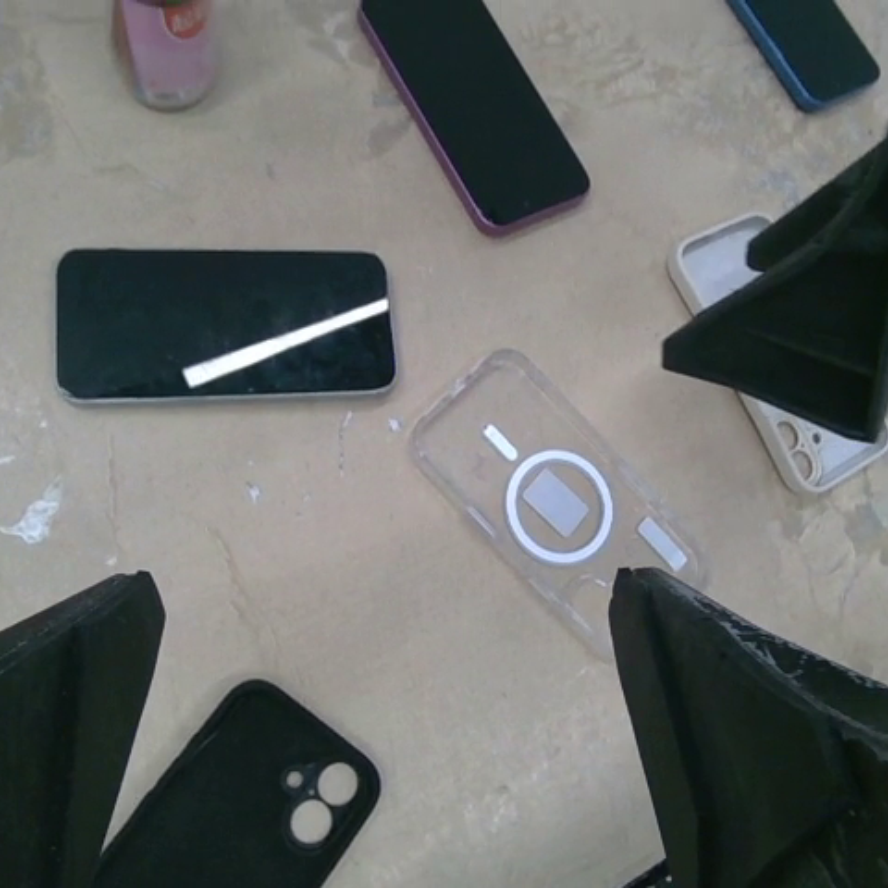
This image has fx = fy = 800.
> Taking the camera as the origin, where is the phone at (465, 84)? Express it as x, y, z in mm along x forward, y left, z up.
[412, -18, 191]
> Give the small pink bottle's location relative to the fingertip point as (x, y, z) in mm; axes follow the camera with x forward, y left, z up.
[184, 104, 196]
